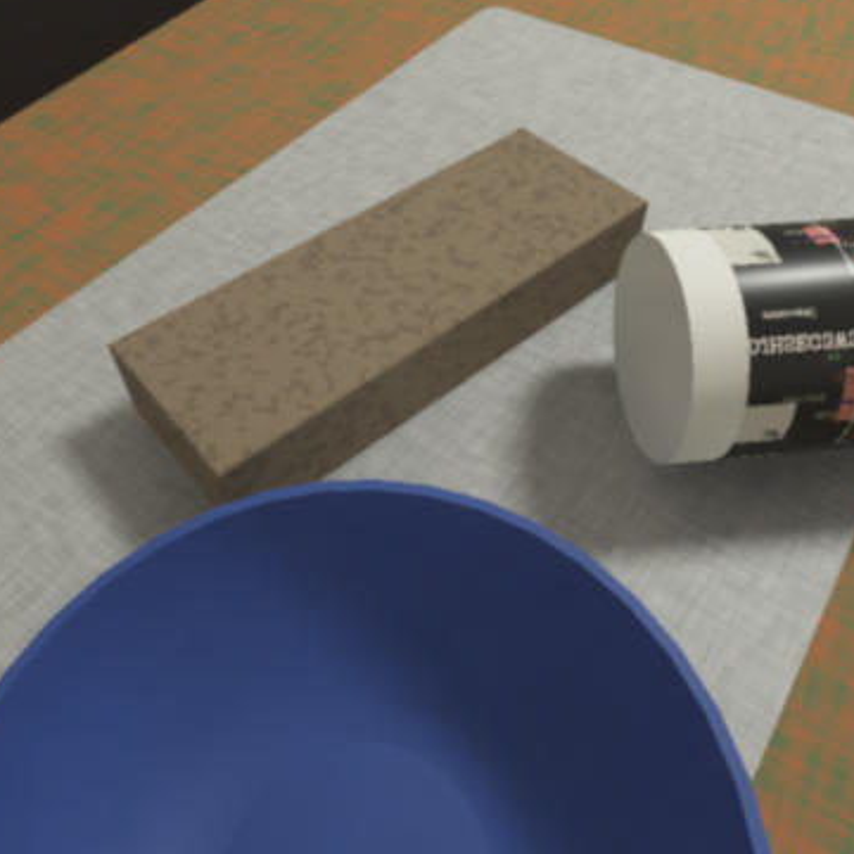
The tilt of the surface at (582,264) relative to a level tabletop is 90 deg.
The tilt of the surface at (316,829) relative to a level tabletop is 0 deg.
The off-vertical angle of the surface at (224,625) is 35 deg.
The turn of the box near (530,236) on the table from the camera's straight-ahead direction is 49 deg.
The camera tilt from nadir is 37 deg.
